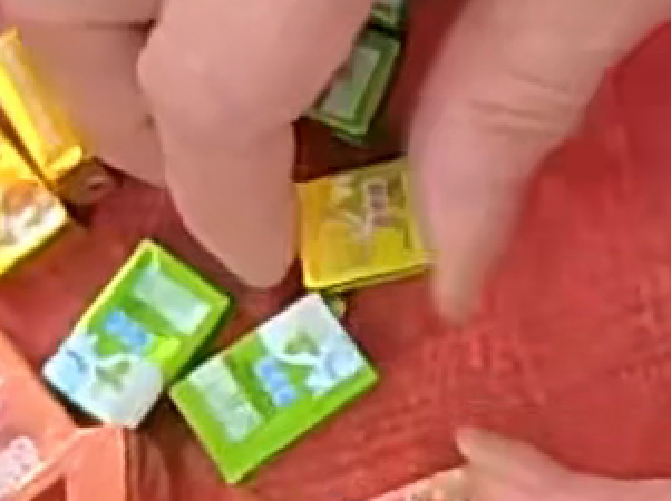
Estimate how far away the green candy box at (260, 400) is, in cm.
21.8
